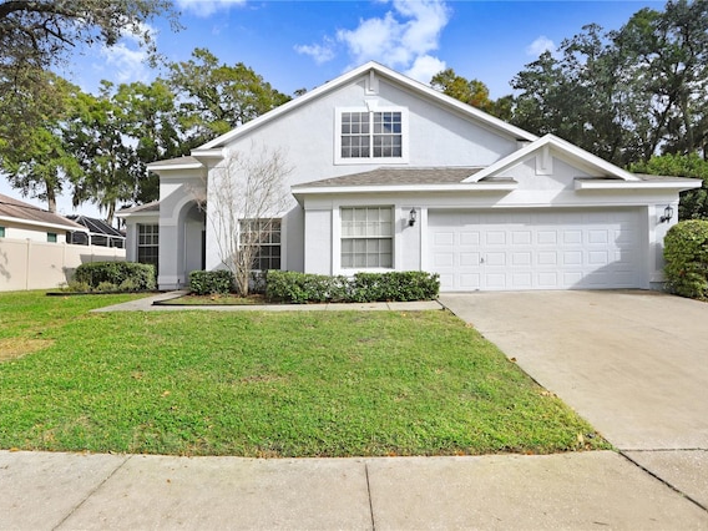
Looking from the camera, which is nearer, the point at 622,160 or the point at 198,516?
the point at 198,516

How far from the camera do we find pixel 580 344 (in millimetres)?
6049

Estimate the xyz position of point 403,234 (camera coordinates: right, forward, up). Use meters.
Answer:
(1.38, 10.96, 0.88)

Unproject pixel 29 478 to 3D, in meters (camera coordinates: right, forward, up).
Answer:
(-2.49, 2.82, -1.63)

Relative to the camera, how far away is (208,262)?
1246 cm

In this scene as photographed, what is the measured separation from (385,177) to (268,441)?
30.1 ft

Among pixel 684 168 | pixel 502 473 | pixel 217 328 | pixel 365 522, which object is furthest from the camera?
pixel 684 168

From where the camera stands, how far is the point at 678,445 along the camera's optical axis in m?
3.40

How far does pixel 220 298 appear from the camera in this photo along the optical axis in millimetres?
10643

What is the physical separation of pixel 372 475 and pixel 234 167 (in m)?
11.5

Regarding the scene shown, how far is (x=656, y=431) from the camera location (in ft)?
11.9

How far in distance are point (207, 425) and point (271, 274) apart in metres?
6.81

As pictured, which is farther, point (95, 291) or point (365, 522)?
point (95, 291)

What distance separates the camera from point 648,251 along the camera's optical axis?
10946 millimetres

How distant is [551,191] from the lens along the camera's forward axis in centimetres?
1113

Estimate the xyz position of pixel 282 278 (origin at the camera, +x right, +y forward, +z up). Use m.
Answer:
(-1.89, 9.84, -0.34)

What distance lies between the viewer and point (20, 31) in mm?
12449

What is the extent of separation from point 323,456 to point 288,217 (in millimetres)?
10010

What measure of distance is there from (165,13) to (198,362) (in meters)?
12.8

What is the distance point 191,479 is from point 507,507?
7.44 feet

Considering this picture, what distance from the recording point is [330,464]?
3.07m

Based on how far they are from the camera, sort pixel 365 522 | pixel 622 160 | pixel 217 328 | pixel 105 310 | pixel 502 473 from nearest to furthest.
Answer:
1. pixel 365 522
2. pixel 502 473
3. pixel 217 328
4. pixel 105 310
5. pixel 622 160

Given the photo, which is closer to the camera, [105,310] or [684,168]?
[105,310]
